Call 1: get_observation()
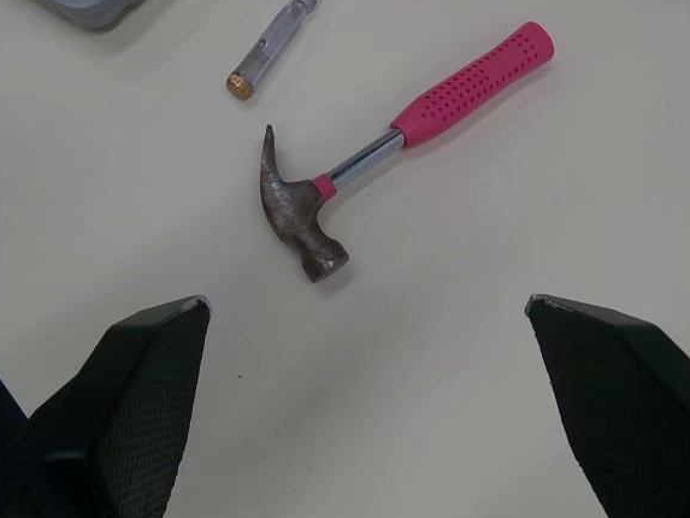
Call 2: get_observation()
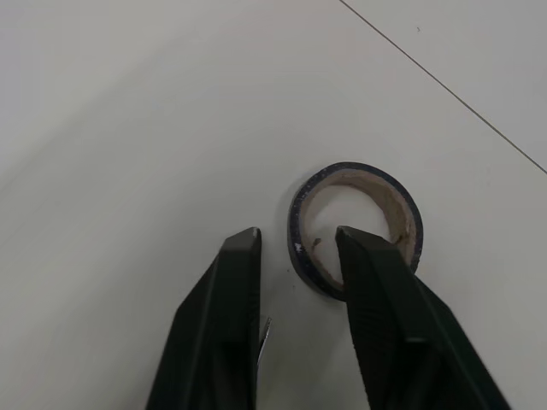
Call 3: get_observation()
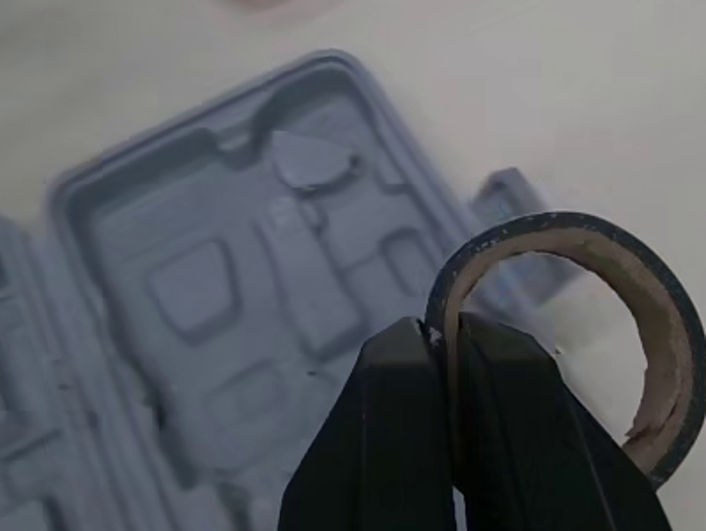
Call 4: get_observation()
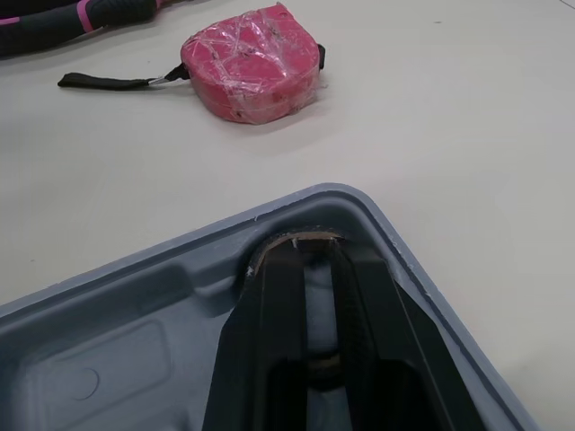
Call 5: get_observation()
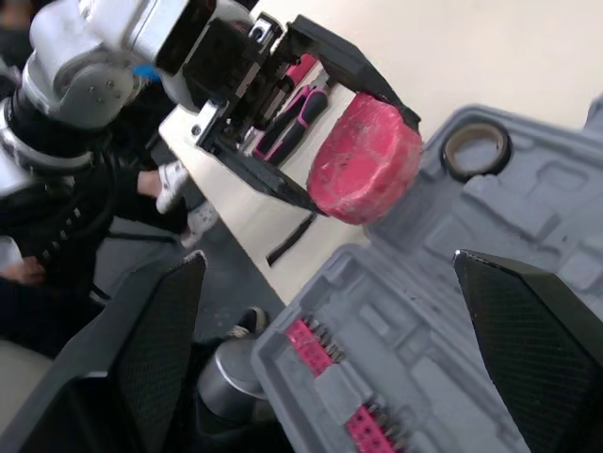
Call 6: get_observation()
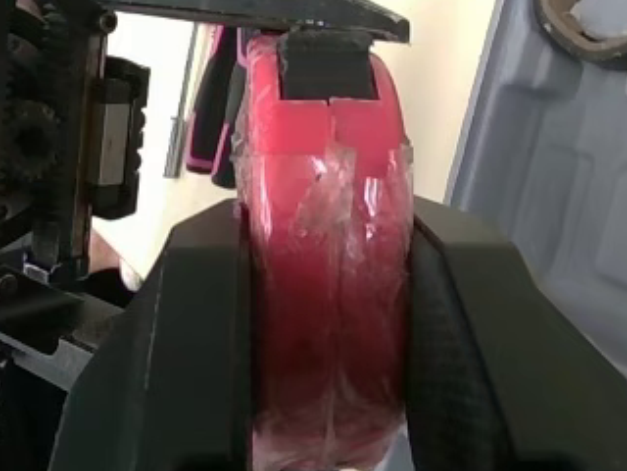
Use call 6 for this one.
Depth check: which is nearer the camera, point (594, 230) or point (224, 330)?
Point (224, 330).
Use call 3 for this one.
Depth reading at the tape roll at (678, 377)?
8.5 cm.
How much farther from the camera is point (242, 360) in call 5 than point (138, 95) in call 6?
20.6 cm.
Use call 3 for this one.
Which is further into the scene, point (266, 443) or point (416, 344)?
Point (266, 443).
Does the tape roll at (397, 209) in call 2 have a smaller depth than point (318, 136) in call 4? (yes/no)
Yes.
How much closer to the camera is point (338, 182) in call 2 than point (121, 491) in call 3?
8.5 cm.
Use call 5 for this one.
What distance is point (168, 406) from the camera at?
7.4 cm.
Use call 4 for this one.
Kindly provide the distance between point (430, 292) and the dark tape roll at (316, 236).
3.4 cm.
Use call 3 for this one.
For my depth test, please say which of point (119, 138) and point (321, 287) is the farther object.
Point (119, 138).
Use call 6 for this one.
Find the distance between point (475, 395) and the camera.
6.5 cm.
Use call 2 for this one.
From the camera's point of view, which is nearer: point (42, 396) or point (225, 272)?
Point (225, 272).
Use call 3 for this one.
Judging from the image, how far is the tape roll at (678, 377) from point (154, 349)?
17.7 cm.
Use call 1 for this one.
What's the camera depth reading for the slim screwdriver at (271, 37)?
23.3 cm.
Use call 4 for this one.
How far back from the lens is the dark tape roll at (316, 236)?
10.2 cm.
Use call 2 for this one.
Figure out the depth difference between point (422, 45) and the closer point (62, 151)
3.8 cm.
